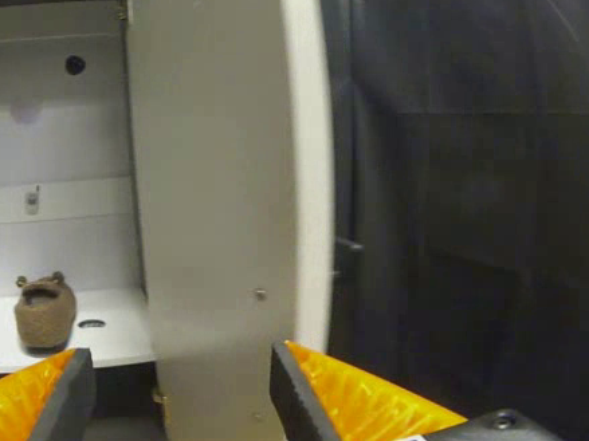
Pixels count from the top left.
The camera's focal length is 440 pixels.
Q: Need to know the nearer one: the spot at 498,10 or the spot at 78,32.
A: spot at 78,32
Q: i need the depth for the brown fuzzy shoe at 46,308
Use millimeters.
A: 499
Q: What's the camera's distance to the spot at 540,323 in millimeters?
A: 794
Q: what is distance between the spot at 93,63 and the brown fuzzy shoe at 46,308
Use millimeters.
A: 474
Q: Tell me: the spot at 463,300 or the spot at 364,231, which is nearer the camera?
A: spot at 463,300
